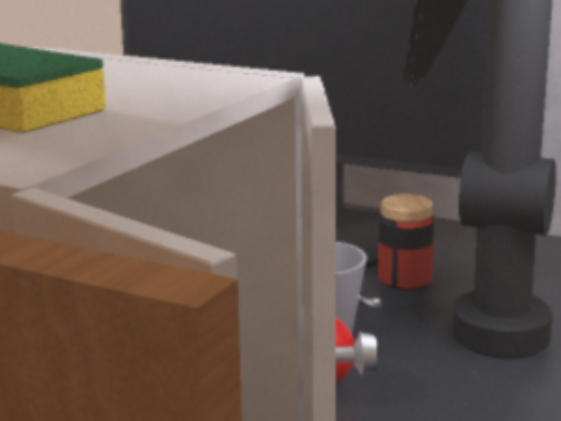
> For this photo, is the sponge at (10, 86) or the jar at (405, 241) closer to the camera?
the sponge
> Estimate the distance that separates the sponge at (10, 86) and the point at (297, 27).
28 inches
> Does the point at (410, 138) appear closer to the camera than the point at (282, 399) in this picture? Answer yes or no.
no
